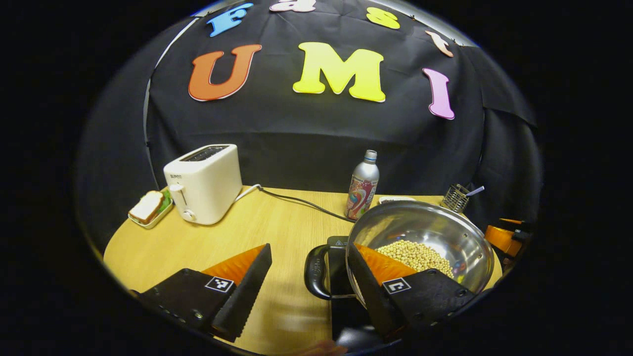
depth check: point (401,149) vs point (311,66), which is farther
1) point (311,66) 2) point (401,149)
2
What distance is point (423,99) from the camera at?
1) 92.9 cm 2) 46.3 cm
2
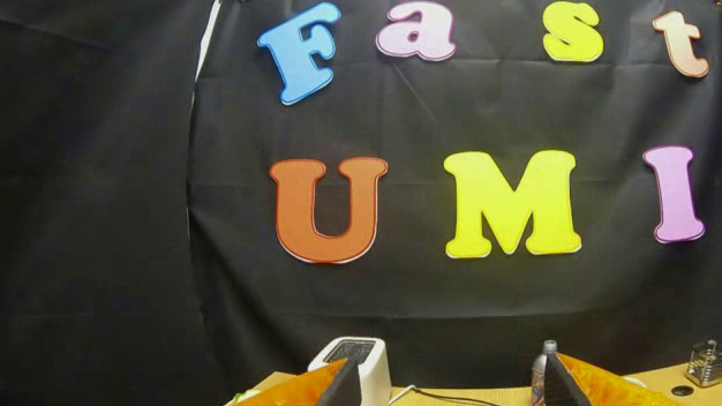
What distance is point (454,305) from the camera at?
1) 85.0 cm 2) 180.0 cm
1
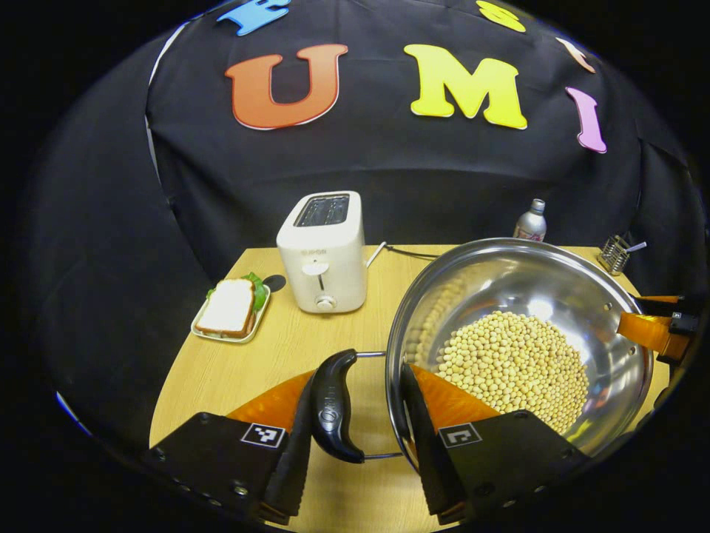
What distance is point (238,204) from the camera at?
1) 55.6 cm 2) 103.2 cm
1
